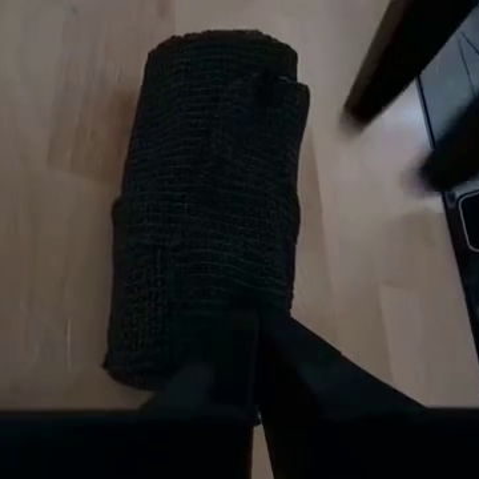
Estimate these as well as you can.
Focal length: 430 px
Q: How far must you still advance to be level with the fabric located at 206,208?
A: 0.5 inches
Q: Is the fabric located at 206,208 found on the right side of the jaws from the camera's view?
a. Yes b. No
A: b
